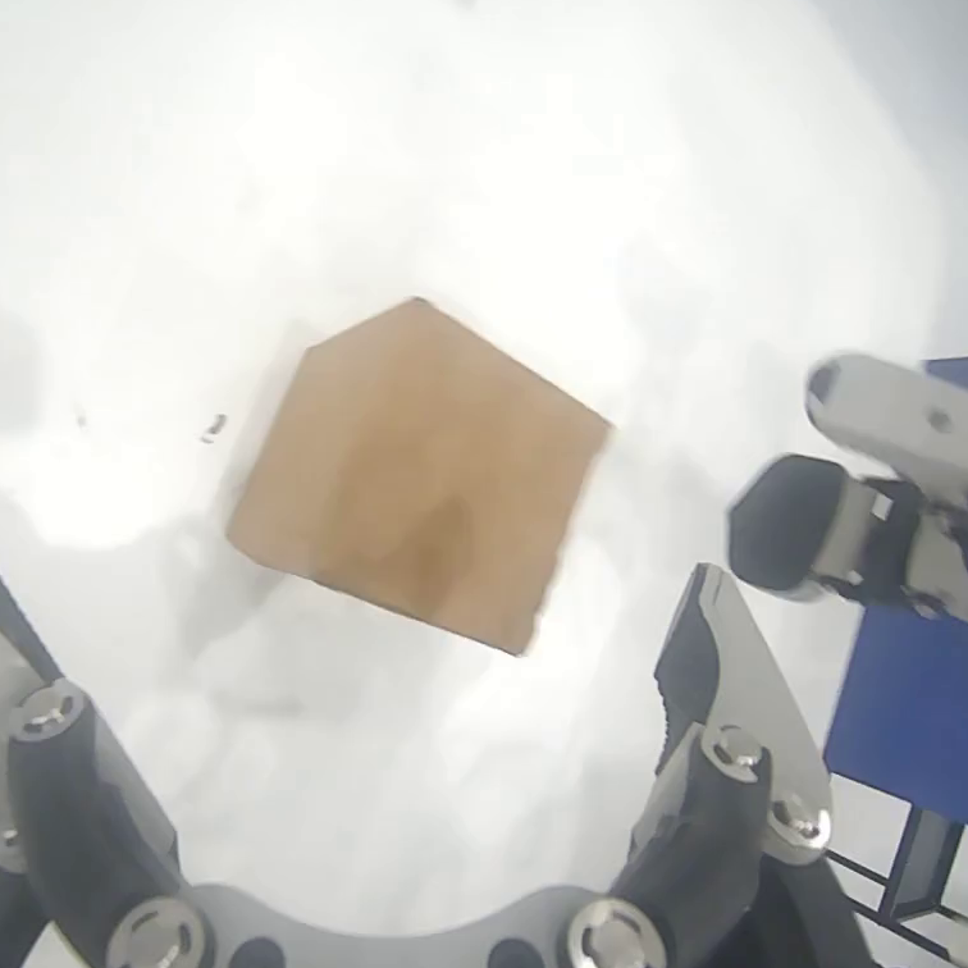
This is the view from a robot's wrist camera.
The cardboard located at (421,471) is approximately 10.6 centimeters in width.
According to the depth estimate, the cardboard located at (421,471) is 16.9 centimeters from the camera.
